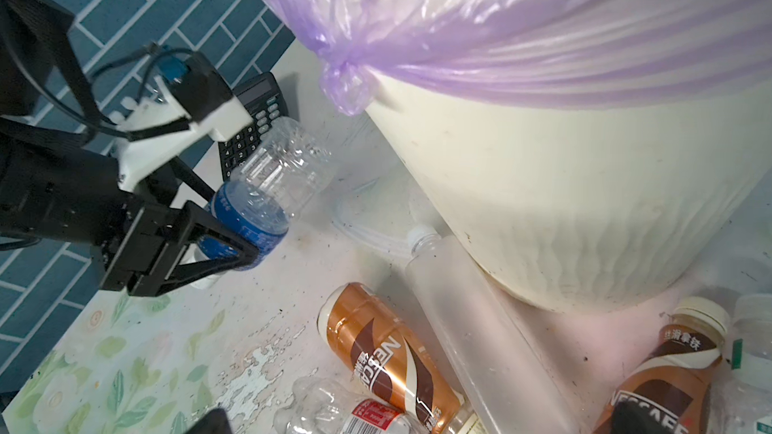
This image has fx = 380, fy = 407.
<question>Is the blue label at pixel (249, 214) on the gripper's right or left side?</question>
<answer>left</answer>
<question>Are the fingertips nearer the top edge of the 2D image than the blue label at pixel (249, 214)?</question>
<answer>no</answer>
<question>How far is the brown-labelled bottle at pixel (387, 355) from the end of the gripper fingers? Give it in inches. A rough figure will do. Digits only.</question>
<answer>9</answer>
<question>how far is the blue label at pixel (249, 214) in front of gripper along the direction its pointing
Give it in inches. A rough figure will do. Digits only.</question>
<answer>9</answer>
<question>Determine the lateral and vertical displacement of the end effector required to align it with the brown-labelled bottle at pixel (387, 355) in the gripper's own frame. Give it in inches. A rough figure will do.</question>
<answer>1 left / 6 down</answer>
